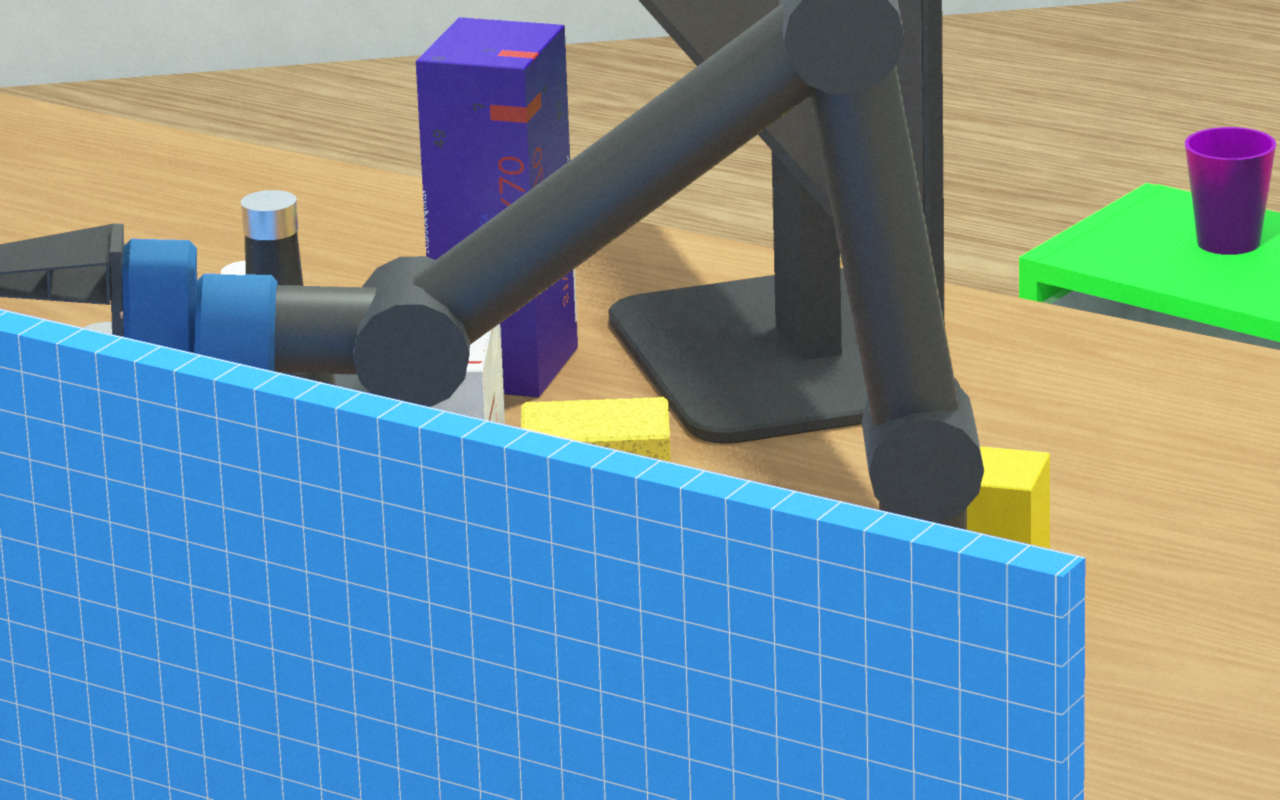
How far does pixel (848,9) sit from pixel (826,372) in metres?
0.58 m
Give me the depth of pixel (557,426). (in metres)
2.83 m
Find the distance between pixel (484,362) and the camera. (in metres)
2.77 m
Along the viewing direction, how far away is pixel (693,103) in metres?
2.41 m
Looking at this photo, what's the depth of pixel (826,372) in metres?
2.93 m
